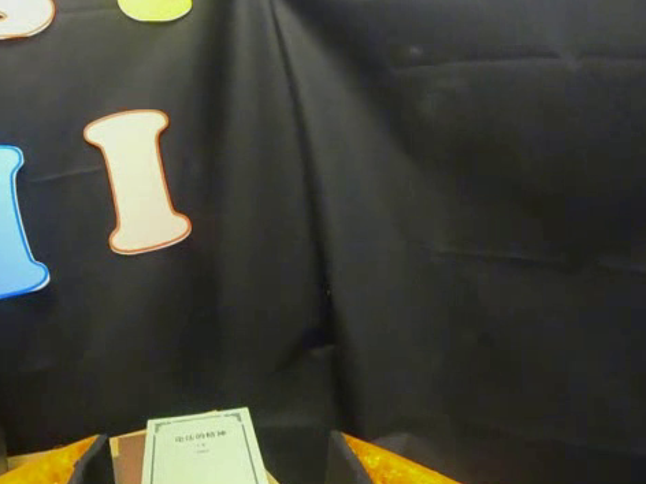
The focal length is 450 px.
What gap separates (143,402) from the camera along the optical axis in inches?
31.38

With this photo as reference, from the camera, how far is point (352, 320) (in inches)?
33.22

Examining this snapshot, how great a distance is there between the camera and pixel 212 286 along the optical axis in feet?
2.91

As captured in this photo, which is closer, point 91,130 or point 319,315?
point 91,130

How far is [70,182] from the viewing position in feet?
2.28

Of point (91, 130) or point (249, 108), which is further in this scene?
point (249, 108)

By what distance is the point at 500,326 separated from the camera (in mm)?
705

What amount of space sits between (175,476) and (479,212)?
65.3 centimetres

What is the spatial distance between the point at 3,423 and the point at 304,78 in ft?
3.21

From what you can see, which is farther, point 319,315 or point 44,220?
point 319,315

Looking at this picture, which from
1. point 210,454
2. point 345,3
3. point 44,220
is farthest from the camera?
point 345,3

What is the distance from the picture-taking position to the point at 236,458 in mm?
520

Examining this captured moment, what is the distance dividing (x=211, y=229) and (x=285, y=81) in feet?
1.26

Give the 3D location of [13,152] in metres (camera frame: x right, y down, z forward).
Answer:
(-0.529, -0.191, 0.610)

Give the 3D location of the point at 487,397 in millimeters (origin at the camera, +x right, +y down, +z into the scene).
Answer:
(317, 308, 718)

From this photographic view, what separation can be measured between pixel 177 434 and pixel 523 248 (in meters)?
0.64

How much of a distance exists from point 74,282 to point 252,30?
70.3 centimetres

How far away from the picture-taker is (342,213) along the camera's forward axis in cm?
82.6

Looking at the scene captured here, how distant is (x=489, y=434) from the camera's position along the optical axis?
714 millimetres

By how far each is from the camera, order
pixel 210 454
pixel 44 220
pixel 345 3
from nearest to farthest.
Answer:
pixel 210 454 < pixel 44 220 < pixel 345 3

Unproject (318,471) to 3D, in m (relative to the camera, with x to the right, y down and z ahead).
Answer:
(0.019, 0.616, 0.920)

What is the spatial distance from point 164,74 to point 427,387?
0.88 metres

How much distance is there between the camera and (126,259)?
0.78m
